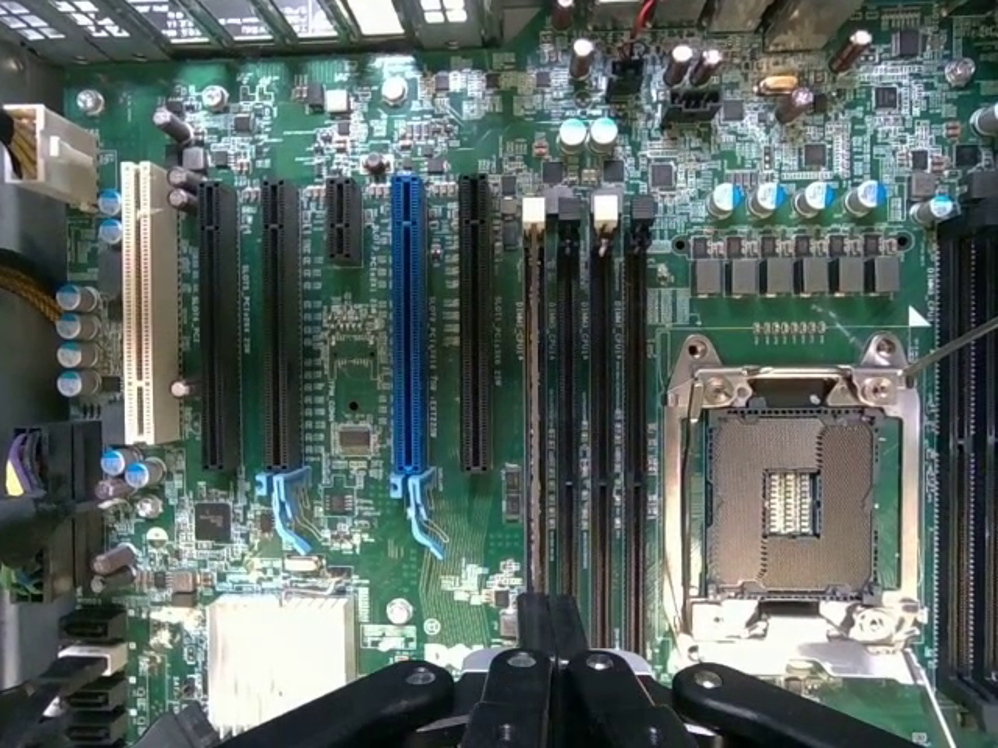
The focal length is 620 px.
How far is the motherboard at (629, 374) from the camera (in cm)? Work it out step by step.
Real size: about 27.8 cm
Opposite edges: (63, 374), (969, 374)
Size in the image = 969 - 63 = 906 px
Depth = focal length * real size / size in the image = 620 * 27.8 / 906 = 19.0 cm
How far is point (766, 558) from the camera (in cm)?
18.7
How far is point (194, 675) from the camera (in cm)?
20.1
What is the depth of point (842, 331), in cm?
18.6
